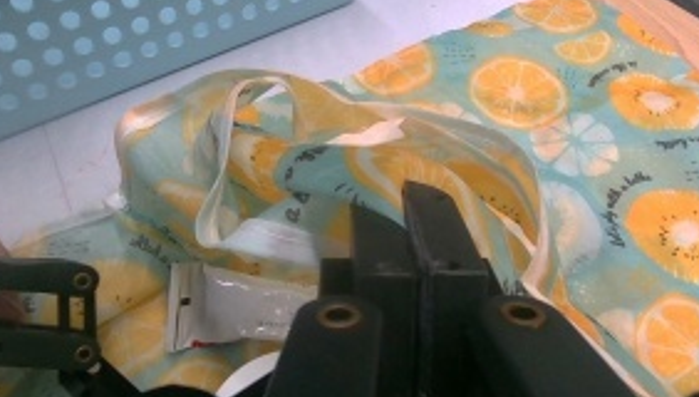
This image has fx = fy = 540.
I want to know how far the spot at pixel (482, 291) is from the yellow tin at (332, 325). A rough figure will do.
can't see any yellow tin
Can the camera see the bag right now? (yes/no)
yes
